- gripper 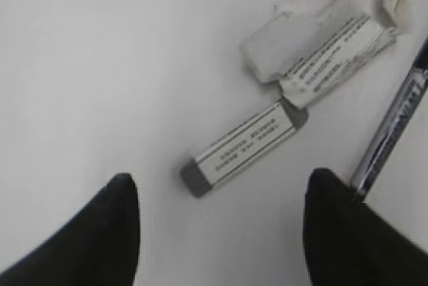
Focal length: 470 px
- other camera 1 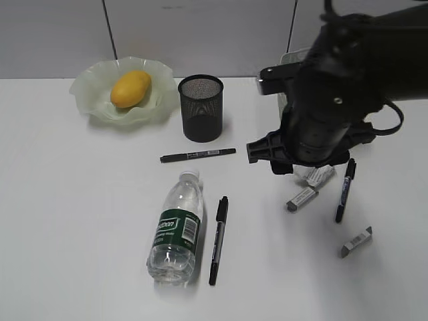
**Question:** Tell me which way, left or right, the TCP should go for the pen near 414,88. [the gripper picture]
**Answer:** right

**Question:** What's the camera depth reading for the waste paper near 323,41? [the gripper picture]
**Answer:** 19.3 cm

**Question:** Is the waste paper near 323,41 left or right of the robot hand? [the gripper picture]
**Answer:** right

